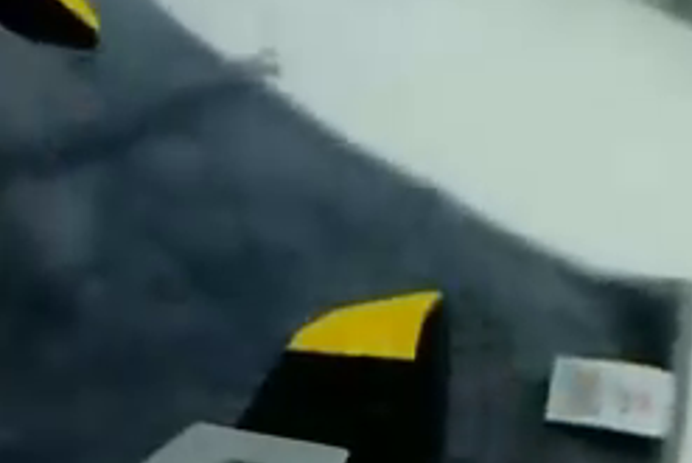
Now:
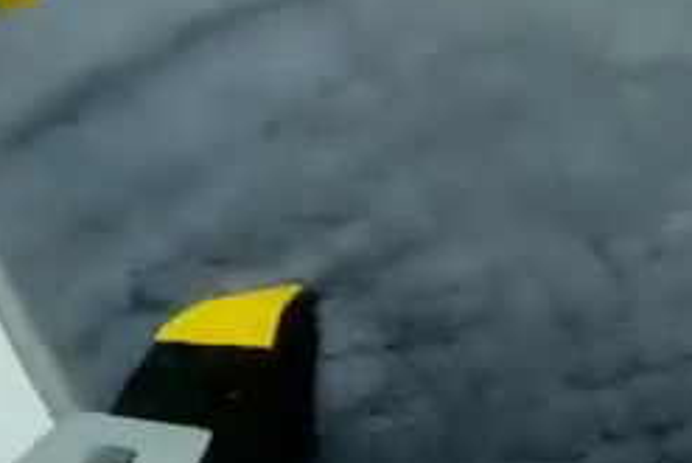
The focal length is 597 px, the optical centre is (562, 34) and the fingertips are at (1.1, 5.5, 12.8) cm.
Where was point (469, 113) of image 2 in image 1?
[152, 350]
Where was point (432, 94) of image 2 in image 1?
[141, 316]
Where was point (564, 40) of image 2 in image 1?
[267, 292]
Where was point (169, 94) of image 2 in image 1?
out of view
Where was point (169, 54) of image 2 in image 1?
out of view
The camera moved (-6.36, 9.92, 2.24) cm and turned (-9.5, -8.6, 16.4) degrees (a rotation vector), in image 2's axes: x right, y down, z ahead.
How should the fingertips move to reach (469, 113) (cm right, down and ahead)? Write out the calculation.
Match in image 1: (152, 350)
Lens distortion: too large to triangulate
Depth ≈ 18.6 cm
Right of the camera = (x - centre x) × depth / focal length = (469 - 562) × 18.6 / 597 = -2.9 cm
Down from the camera = (y - centre y) × depth / focal length = (113 - 34) × 18.6 / 597 = 2.5 cm
Offset = (right, down, depth) - fingertips = (-2.9, 2.5, 18.6) - (1.1, 5.5, 12.8) = (-4.0, -3.0, 5.8) cm
Is that point where the fingertips would close? no
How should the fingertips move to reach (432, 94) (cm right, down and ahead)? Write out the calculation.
Match in image 1: (141, 316)
Lens distortion: too large to triangulate
Depth ≈ 19.6 cm
Right of the camera = (x - centre x) × depth / focal length = (432 - 562) × 19.6 / 597 = -4.3 cm
Down from the camera = (y - centre y) × depth / focal length = (94 - 34) × 19.6 / 597 = 2.0 cm
Offset = (right, down, depth) - fingertips = (-4.3, 2.0, 19.6) - (1.1, 5.5, 12.8) = (-5.4, -3.5, 6.8) cm
Is that point where the fingertips would close? no
